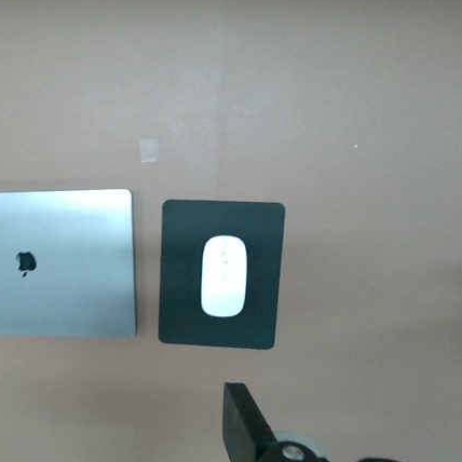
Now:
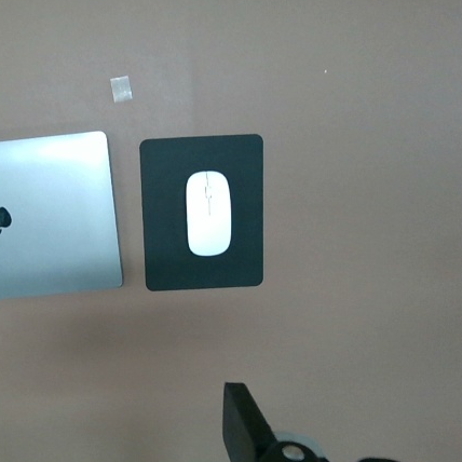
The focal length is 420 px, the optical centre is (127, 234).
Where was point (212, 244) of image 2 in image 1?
[224, 306]
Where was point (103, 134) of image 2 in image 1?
[128, 192]
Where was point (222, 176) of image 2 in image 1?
[241, 242]
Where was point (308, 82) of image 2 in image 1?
[336, 156]
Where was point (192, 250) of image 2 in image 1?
[205, 310]
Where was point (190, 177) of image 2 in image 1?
[209, 240]
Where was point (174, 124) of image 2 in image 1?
[197, 188]
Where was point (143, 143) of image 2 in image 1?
[166, 202]
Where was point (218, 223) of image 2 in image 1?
[232, 288]
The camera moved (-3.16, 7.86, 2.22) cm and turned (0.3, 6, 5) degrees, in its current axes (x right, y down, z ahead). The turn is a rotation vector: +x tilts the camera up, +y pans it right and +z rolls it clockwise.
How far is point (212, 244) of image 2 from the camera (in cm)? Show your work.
Same point in image 1: (224, 306)
Lens distortion: small
Without the rotation = (224, 306) rotated by (-0.3, -6, -5) degrees = (185, 300)
Parallax in y = 300 - 244 = 56 px
Pixels from centre = 300 - 234 = 66 px
Depth = (focal length * move down - pixels from centre * move ahead) / parallax = (420 * 7.86 - 66 * 2.22) / 56 = (3301.2 - 146.52) / 56 = 3154.68 / 56 = 56.3 cm
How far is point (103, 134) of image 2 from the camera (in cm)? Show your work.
Same point in image 1: (128, 192)
Lens distortion: small
Without the rotation = (128, 192) rotated by (-0.3, -6, -5) degrees = (80, 196)
Parallax in y = 196 - 134 = 62 px
Pixels from centre = 196 - 234 = -38 px
Depth = (focal length * move down - pixels from centre * move ahead) / parallax = (420 * 7.86 - (-38) * 2.22) / 62 = (3301.2 - (-84.36)) / 62 = 3385.56 / 62 = 54.6 cm
